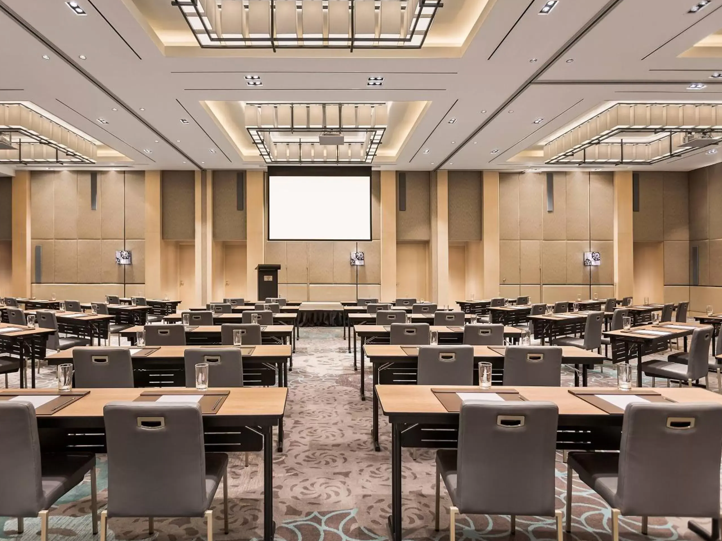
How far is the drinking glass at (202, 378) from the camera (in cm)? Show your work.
Opposite edges: (201, 362), (201, 390)
True size ~ 16.2 cm
Size in the image = 390 - 362 = 28 px
Focal length ~ 470 px
Distance = focal length * true size / size in the image = 470 * 16.2 / 28 = 271.9 cm
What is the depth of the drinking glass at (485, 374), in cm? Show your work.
Opposite edges: (485, 361), (484, 388)
True size ~ 15.8 cm
Size in the image = sqrt((485 - 484)**2 + (388 - 361)**2) = 27 px
Distance = focal length * true size / size in the image = 470 * 15.8 / 27 = 275.0 cm
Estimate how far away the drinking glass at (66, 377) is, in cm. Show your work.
Opposite edges: (65, 363), (65, 390)
True size ~ 16.1 cm
Size in the image = 390 - 363 = 27 px
Distance = focal length * true size / size in the image = 470 * 16.1 / 27 = 280.3 cm
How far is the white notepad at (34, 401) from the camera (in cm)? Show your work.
Opposite edges: (9, 399), (54, 399)
True size ~ 25.1 cm
Size in the image = 54 - 9 = 45 px
Distance = focal length * true size / size in the image = 470 * 25.1 / 45 = 262.2 cm
